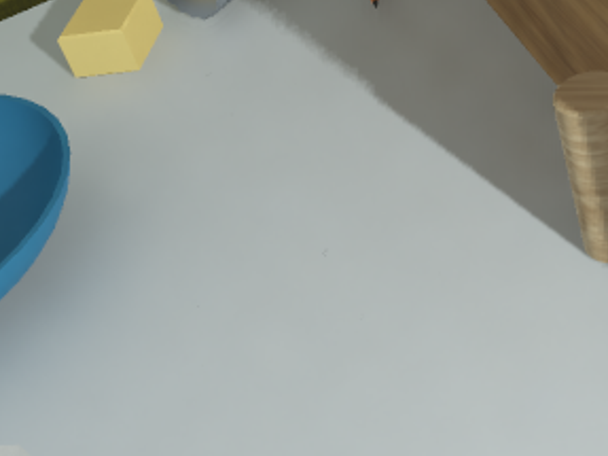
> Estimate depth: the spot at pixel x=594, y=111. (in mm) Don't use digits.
Four hundred fourteen millimetres.
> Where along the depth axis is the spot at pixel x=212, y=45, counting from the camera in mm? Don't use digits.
Six hundred fifty-seven millimetres.
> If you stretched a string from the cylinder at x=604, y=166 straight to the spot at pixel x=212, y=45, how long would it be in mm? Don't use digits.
Two hundred eighty millimetres.
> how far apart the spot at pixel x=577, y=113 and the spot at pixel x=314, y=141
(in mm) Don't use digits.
One hundred seventy-three millimetres.
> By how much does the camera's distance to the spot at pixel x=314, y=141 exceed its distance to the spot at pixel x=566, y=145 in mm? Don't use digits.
One hundred thirty-eight millimetres.
